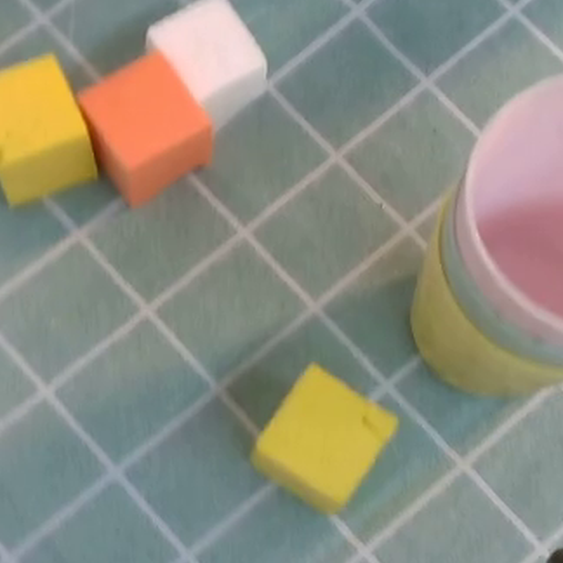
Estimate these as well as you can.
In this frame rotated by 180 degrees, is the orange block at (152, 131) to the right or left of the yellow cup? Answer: right
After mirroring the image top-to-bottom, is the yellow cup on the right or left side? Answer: right
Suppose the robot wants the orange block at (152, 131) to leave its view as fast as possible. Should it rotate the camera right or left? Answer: right
